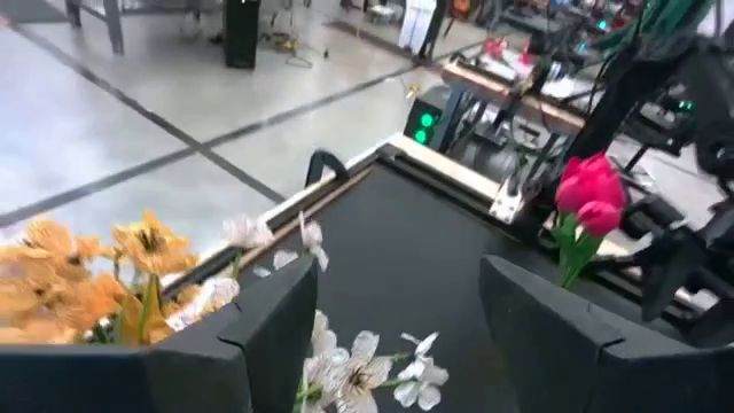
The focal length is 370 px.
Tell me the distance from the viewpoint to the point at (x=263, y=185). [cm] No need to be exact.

about 217cm

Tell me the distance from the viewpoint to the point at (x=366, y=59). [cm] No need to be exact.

about 440cm

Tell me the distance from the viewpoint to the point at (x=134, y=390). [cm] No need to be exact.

about 4cm

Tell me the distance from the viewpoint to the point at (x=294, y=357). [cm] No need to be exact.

about 8cm

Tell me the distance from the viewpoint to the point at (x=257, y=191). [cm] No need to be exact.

about 213cm

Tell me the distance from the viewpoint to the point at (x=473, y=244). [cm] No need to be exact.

about 74cm

